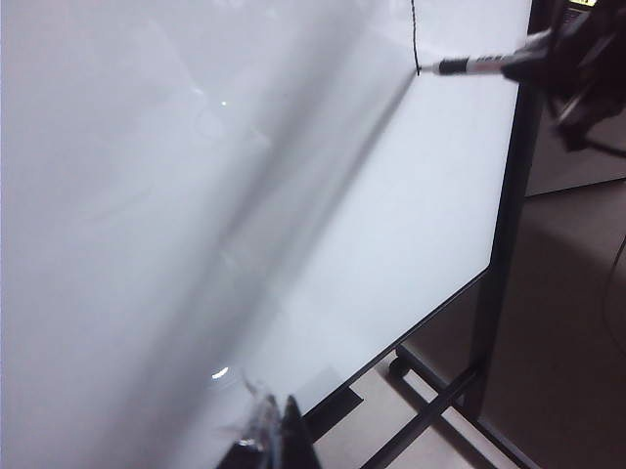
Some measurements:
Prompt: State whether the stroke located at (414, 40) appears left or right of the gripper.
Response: right

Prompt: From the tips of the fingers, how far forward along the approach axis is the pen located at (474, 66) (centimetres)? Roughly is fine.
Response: 31 centimetres

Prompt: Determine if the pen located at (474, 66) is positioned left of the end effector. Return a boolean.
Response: false

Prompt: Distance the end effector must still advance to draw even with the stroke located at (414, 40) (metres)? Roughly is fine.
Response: 0.36 metres

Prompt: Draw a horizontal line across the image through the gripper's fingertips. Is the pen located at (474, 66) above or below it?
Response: above

